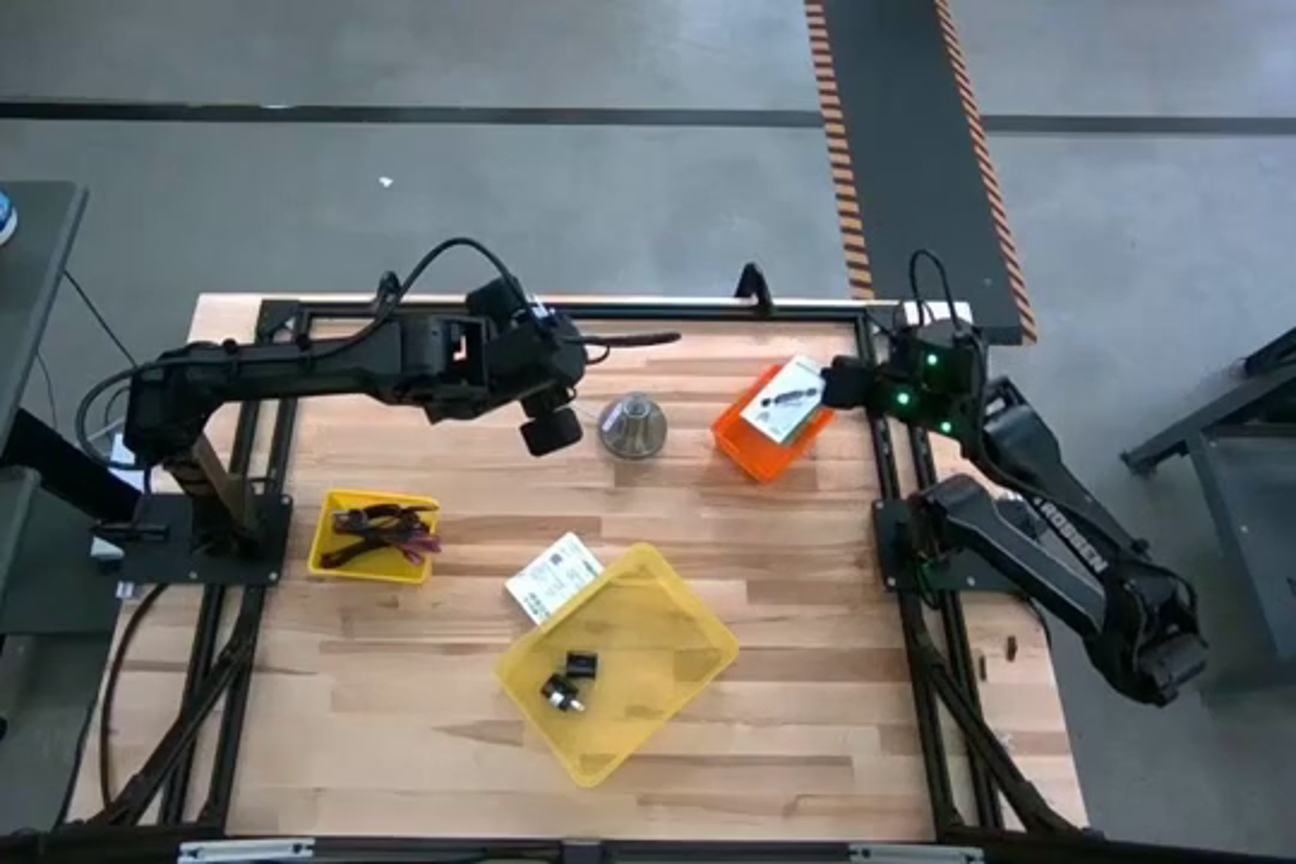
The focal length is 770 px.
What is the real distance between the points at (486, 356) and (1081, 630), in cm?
67.0
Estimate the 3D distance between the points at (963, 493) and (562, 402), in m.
0.500
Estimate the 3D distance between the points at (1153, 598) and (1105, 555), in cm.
5.1
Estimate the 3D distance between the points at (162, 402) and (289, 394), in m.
0.122
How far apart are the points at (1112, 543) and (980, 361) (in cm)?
21.0
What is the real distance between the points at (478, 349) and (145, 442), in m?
0.300
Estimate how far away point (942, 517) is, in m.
0.904
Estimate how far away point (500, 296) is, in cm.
78.0
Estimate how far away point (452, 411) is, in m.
0.701
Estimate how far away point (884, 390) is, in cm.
89.9
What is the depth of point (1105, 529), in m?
0.726
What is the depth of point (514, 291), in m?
0.781
